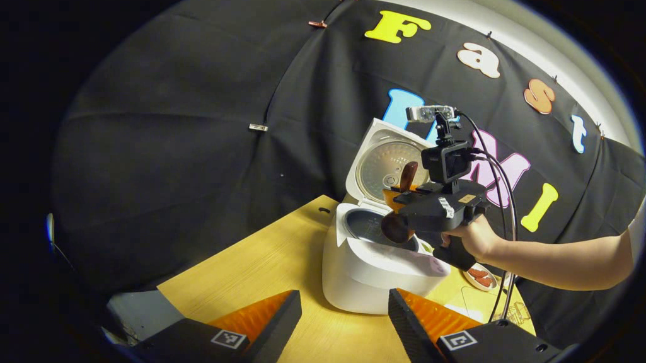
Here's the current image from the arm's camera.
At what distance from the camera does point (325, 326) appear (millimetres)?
About 280 millimetres.
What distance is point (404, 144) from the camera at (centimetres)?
Point (404, 144) sits about 46.9 centimetres away.
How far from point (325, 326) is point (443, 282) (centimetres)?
Close to 46.9 centimetres.
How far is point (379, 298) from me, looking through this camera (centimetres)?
About 29.7 centimetres from the camera.
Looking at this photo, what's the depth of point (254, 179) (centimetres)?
It's roughly 95.6 centimetres from the lens.
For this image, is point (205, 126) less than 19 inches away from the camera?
nope
